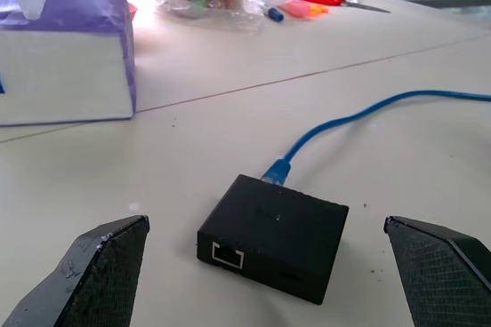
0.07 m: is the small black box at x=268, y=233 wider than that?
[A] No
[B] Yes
[A] No
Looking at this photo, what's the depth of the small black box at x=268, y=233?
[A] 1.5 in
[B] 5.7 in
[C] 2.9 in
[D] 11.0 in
[B] 5.7 in
